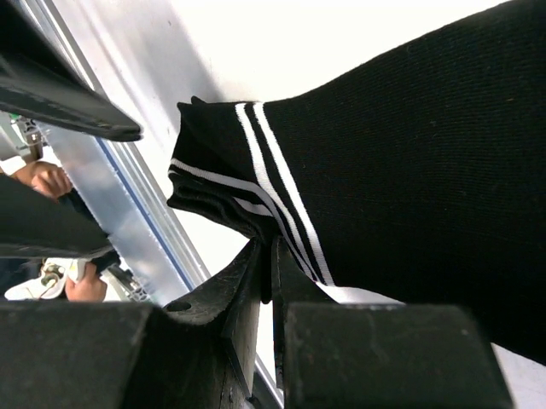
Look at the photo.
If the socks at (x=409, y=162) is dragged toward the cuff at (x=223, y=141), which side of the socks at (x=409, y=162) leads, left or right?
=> left
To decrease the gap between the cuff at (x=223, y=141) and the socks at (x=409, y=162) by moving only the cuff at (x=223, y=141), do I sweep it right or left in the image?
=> right
